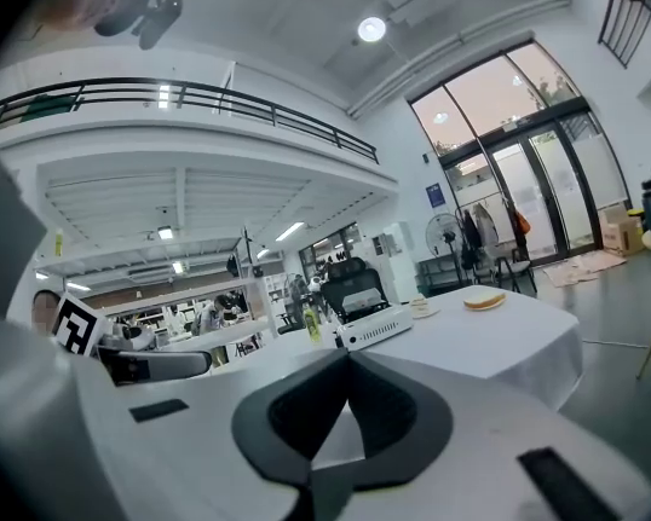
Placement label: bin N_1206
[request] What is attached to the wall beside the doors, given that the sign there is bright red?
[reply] The sign is blue, not red.
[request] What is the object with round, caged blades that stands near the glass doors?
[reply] It is an electric fan.
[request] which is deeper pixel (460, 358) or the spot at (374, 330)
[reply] the spot at (374, 330)
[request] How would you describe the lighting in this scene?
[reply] Bright indoor lighting.
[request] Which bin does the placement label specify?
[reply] Bin N_1206.
